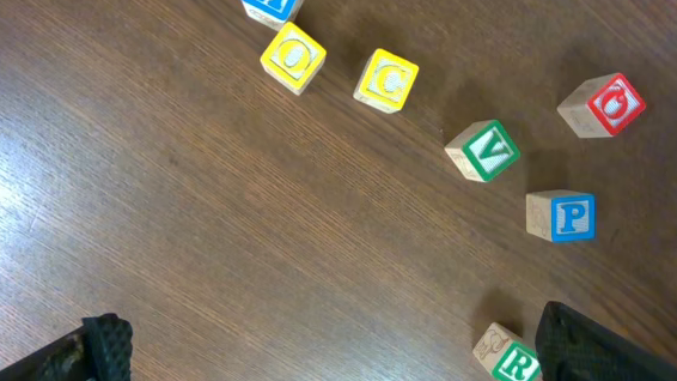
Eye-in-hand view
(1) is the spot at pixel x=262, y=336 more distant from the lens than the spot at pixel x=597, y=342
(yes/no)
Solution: yes
